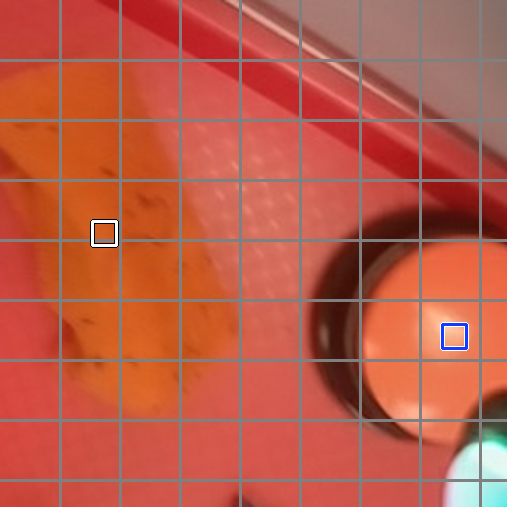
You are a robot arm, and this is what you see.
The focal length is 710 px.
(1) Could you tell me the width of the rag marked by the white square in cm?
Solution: 5.3
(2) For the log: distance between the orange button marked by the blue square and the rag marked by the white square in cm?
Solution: 12.7
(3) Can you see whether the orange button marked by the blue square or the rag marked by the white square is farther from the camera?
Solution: orange button
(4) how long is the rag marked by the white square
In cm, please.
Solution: 10.7
